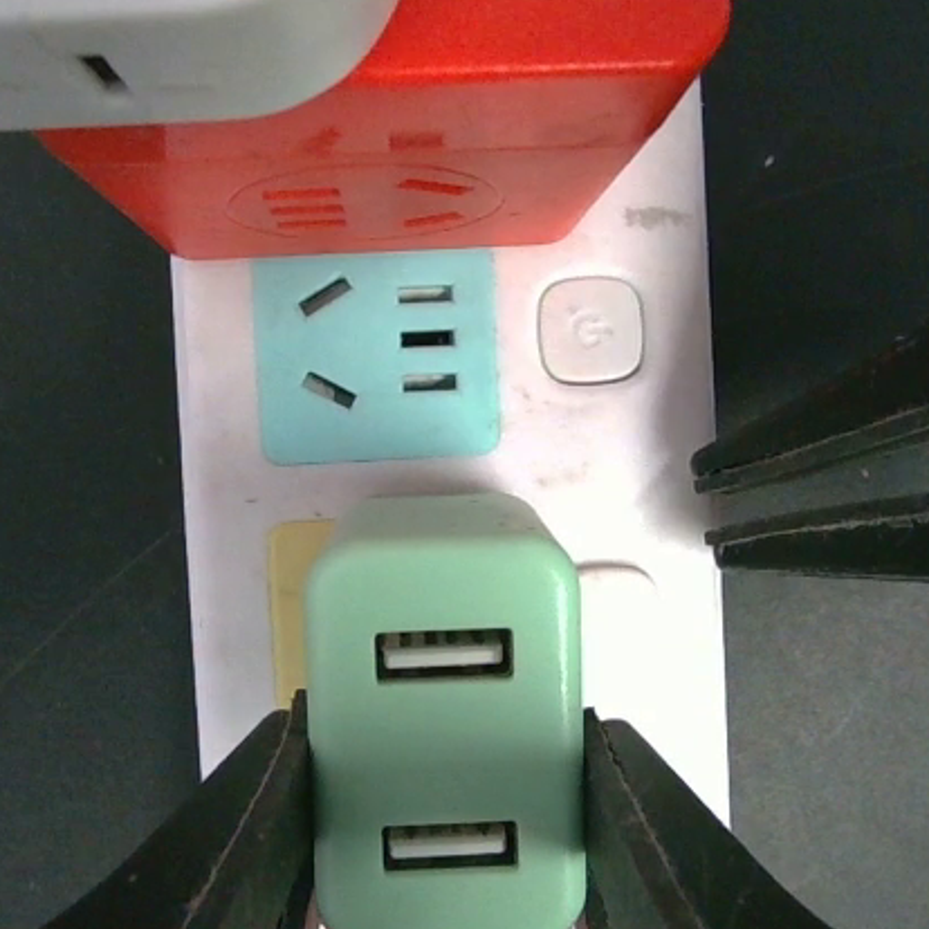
Tell me: the red adapter or the socket located at <375, 348>, which is nearer the camera?
the red adapter
Ignore everything else; how wide is the socket located at <375, 348>, in cm?
approximately 3.4cm
